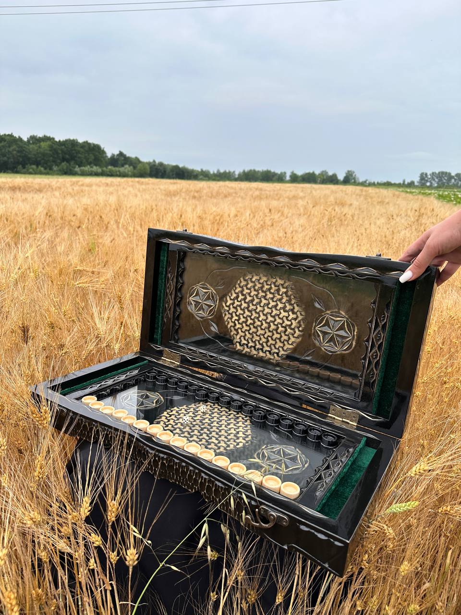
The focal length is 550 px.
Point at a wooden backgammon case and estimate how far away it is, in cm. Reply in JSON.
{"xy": [264, 383], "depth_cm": 84.4}
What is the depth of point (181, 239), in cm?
91.0
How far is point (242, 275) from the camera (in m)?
0.868
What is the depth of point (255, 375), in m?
0.855
